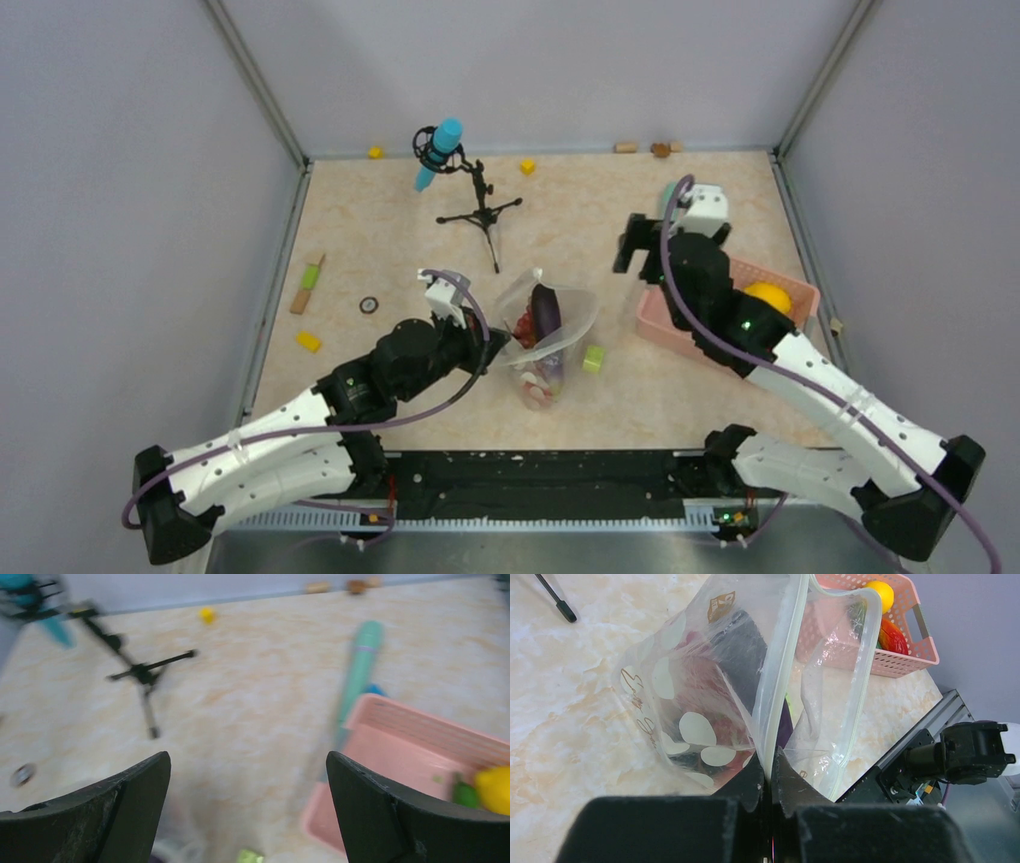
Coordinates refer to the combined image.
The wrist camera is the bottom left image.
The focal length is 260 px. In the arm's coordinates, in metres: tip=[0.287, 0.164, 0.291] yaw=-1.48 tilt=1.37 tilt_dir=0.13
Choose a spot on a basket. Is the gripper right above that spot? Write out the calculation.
Basket: at (385, 760)
Spot straight below the gripper: (285, 820)
Gap right in the picture ≈ 0.158 m
Gap up in the picture ≈ 0.081 m
Picture right, in the arm's axes = (cos(yaw), sin(yaw)) = (cos(-1.48), sin(-1.48)) = (0.091, -0.996)
Picture up, in the arm's axes = (-sin(yaw), cos(yaw)) = (0.996, 0.091)
Move = gap right × picture right + gap up × picture up = 0.158 × (0.091, -0.996) + 0.081 × (0.996, 0.091) = (0.095, -0.150) m
Target = tip + move = (0.287, 0.164) + (0.095, -0.150) = (0.382, 0.014) m
Distance to move = √(0.095² + (-0.150)²) = 0.178 m
Lined up (within 0.02 m)? 0.178 ≥ 0.02, so no
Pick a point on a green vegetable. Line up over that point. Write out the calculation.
Green vegetable: at (463, 794)
Spot straight below the gripper: (285, 820)
Gap right in the picture ≈ 0.236 m
Gap up in the picture ≈ 0.023 m
Picture right, in the arm's axes = (cos(yaw), sin(yaw)) = (cos(-1.48), sin(-1.48)) = (0.091, -0.996)
Picture up, in the arm's axes = (-sin(yaw), cos(yaw)) = (0.996, 0.091)
Move = gap right × picture right + gap up × picture up = 0.236 × (0.091, -0.996) + 0.023 × (0.996, 0.091) = (0.044, -0.233) m
Target = tip + move = (0.287, 0.164) + (0.044, -0.233) = (0.331, -0.069) m
Distance to move = √(0.044² + (-0.233)²) = 0.237 m
Lined up before moving (within 0.02 m)? 0.237 ≥ 0.02, so no
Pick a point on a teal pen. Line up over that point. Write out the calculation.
Teal pen: at (360, 670)
Spot straight below the gripper: (285, 820)
Gap right in the picture ≈ 0.140 m
Gap up in the picture ≈ 0.225 m
Picture right, in the arm's axes = (cos(yaw), sin(yaw)) = (cos(-1.48), sin(-1.48)) = (0.091, -0.996)
Picture up, in the arm's axes = (-sin(yaw), cos(yaw)) = (0.996, 0.091)
Move = gap right × picture right + gap up × picture up = 0.140 × (0.091, -0.996) + 0.225 × (0.996, 0.091) = (0.237, -0.119) m
Target = tip + move = (0.287, 0.164) + (0.237, -0.119) = (0.524, 0.045) m
Distance to move = √(0.237² + (-0.119)²) = 0.265 m
Lined up before moving (within 0.02 m)? 0.265 ≥ 0.02, so no
